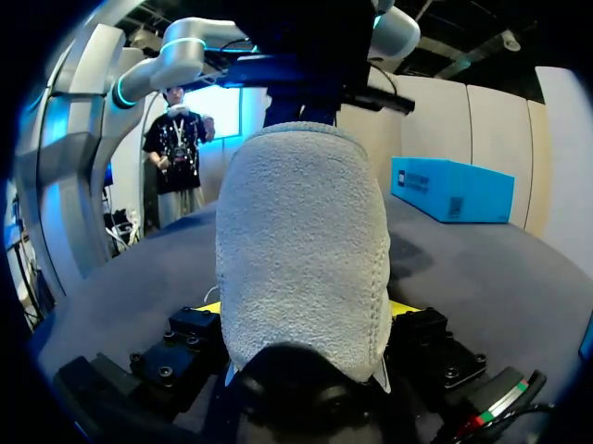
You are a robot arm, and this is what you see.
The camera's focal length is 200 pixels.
> depth from camera for the point at (333, 284)
[cm] Digits only.
6.0
> depth from camera for the point at (422, 295)
[cm] Digits only.
16.1
> depth from camera for the point at (274, 153)
[cm] Digits only.
6.4
> depth from camera for the point at (424, 99)
[cm] Digits only.
138.8
